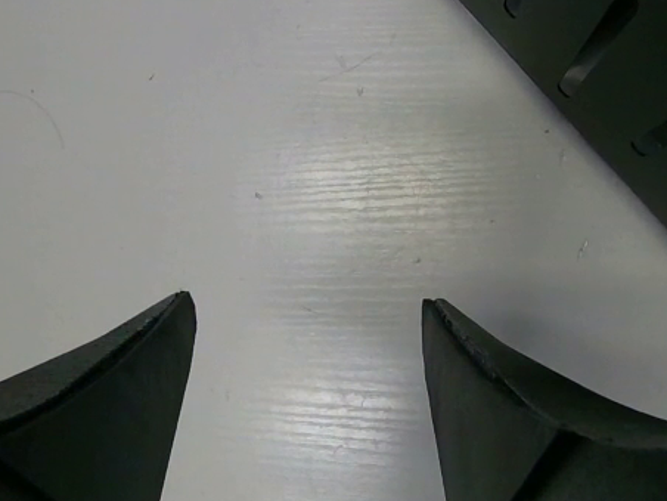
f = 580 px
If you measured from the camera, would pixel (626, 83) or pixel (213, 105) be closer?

Pixel (626, 83).

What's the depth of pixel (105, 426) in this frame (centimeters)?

9.4 centimeters.

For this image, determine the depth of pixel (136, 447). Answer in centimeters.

10.8 centimeters.

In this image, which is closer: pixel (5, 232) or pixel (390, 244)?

Pixel (390, 244).

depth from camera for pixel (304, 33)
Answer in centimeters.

26.1 centimeters.

